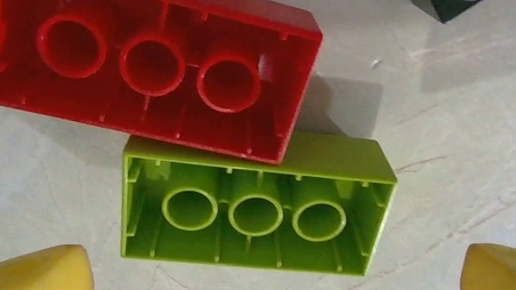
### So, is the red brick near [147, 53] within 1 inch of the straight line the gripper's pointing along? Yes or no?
no

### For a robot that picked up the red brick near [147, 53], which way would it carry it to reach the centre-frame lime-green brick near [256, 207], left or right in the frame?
right

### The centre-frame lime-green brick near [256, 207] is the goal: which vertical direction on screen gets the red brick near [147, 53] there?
down

